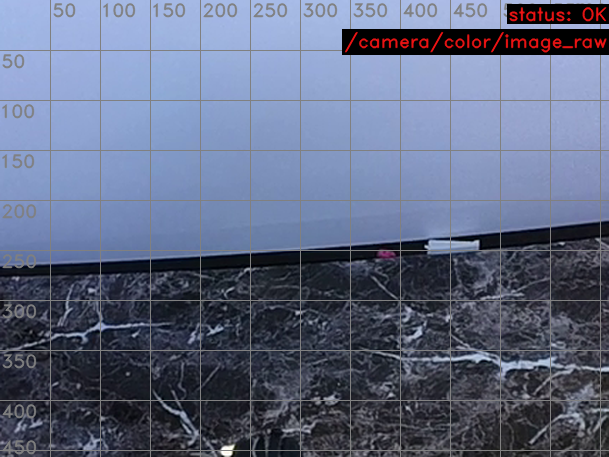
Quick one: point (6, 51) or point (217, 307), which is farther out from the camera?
point (217, 307)
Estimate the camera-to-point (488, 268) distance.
The depth is 20.0 inches.
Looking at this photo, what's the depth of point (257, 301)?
It's roughly 21.6 inches from the lens.
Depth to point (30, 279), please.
25.8 inches.
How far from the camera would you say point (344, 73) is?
That's 16.8 inches.
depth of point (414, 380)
Close to 17.6 inches.
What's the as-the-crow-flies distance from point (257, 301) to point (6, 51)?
I get 15.5 inches.
